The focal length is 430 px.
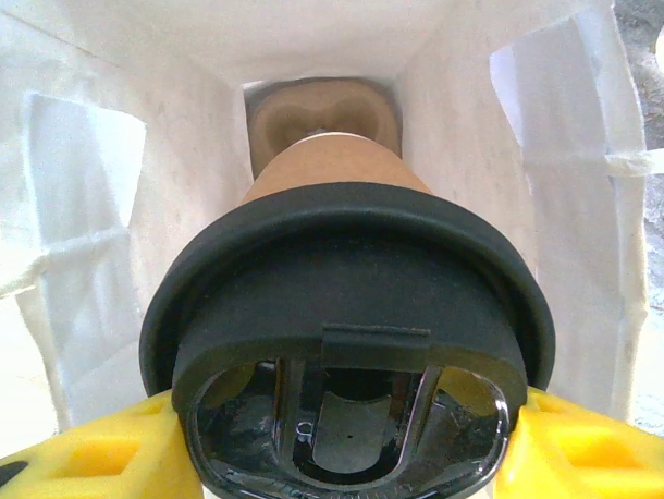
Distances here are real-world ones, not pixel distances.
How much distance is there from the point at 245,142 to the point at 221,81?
0.05 m

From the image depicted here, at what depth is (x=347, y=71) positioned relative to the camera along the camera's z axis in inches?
11.02

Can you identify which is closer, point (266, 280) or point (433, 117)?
point (266, 280)

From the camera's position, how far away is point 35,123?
0.326ft

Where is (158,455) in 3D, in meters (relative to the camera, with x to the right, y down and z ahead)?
(-0.027, 0.033, 0.067)

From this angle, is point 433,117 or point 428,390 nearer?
point 428,390

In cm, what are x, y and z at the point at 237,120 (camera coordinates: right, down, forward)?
(-6.4, -8.8, 29.3)

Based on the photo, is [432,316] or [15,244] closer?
[432,316]

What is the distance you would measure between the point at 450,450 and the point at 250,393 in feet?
0.14

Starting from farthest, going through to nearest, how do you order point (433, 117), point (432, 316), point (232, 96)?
point (232, 96) → point (433, 117) → point (432, 316)

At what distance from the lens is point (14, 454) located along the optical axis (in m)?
0.07

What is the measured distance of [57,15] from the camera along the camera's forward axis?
104 millimetres

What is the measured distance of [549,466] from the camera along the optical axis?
0.06m

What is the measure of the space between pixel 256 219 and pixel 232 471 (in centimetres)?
5.3

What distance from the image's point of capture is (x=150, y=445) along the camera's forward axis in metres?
0.07

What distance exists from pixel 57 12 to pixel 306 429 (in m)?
0.11

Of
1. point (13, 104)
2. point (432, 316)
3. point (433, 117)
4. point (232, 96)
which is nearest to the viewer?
point (432, 316)

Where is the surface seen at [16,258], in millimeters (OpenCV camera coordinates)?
(-72, 2, 97)

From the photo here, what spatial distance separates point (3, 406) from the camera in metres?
0.38

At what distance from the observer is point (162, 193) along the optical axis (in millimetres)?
169

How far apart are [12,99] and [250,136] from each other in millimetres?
219

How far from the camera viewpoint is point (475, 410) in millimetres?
81

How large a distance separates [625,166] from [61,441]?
0.411ft
